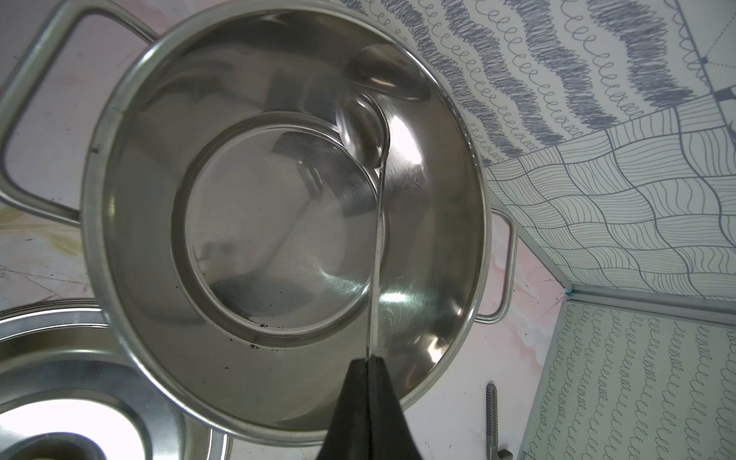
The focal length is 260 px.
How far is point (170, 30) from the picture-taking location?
131 mm

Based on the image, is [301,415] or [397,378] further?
[397,378]

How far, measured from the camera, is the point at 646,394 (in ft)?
1.46

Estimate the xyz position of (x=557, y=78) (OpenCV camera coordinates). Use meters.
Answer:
(0.228, -0.162, 0.304)

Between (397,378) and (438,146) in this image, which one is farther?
(438,146)

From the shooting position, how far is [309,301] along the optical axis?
1.047 ft

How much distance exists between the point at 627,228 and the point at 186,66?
23.40 inches

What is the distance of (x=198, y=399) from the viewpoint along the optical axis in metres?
0.13

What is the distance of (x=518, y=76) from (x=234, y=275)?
1.337ft

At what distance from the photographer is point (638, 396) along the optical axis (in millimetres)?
451

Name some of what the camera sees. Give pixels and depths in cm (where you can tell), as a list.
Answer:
- pot (95, 191): 11.4 cm
- spoon (377, 265)

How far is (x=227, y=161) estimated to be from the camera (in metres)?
0.29

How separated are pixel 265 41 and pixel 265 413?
0.745 feet

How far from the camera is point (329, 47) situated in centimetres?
20.3

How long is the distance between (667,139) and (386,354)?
0.39 m

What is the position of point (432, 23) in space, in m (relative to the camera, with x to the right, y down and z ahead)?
(0.087, -0.240, 0.329)

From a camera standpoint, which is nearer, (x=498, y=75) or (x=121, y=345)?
(x=121, y=345)

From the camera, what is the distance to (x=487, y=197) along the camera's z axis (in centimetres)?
22.9
